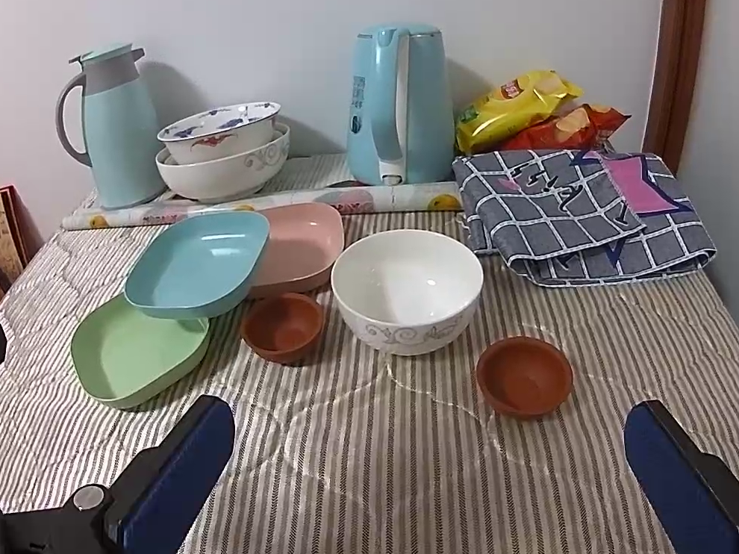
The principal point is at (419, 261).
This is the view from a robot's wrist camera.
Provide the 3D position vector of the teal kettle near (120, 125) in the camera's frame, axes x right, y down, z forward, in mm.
(-442, -205, 524)
